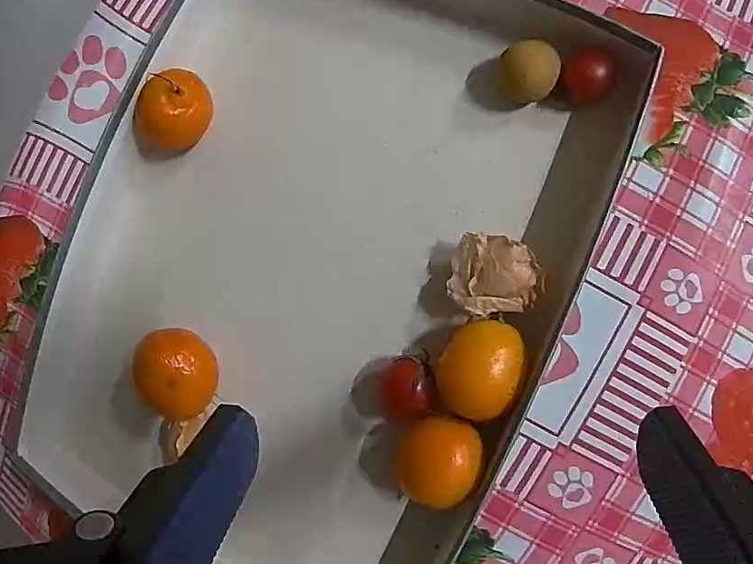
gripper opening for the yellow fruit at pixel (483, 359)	30 mm
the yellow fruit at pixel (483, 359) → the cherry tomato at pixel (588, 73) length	120 mm
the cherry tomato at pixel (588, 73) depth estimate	211 mm
